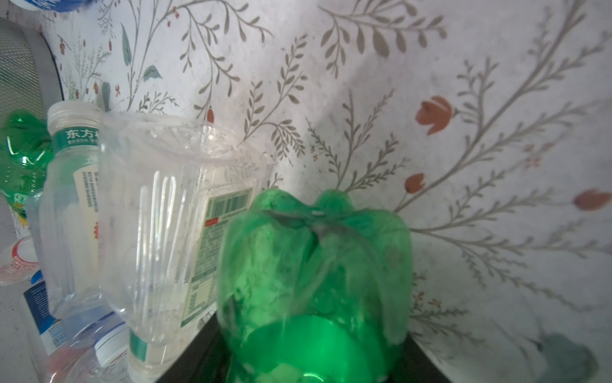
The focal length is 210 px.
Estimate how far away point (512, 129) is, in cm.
7.1
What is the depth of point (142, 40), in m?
0.173
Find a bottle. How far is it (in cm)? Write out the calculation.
Location: (69, 202)
Edges: (70, 101), (71, 315)
Apparent size = √((71 − 70)² + (315 − 101)²) = 214 px
Real size ≈ 16.5 cm
Depth = focal length × real size / apparent size = 210 × 16.5 / 214 = 16.2 cm
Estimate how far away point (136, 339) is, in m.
0.128
